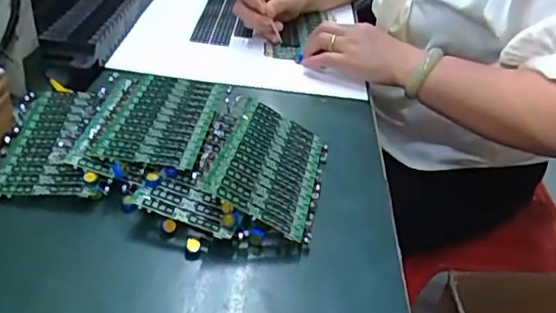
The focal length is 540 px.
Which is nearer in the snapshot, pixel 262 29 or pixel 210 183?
pixel 210 183

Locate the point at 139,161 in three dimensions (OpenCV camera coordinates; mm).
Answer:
(-116, 4, 458)

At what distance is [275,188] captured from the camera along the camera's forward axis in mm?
459

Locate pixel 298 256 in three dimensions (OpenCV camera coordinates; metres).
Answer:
(0.017, 0.079, 0.434)

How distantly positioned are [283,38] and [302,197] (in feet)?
1.083

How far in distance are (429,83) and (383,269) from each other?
10.59 inches

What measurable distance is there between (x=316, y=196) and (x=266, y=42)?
32.1 cm

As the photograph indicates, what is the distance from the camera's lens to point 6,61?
1.742 feet

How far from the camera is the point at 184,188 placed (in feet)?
1.481

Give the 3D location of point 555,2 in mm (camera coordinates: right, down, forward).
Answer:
(306, -169, 599)

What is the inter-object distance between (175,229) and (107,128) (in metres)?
0.127

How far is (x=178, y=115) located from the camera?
522 millimetres

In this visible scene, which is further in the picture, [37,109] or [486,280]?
[486,280]

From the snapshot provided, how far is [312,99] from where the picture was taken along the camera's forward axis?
2.098 feet

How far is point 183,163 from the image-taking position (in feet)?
1.518

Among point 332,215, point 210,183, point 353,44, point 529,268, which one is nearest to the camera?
point 210,183

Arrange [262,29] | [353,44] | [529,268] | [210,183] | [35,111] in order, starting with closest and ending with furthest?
[210,183], [35,111], [353,44], [262,29], [529,268]

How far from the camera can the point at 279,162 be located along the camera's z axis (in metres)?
0.487

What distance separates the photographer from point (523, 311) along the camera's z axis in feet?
2.615

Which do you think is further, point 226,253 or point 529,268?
point 529,268

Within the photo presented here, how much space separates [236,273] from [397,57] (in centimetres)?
37.0

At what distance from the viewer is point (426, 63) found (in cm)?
65.1

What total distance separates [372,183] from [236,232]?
0.161 metres
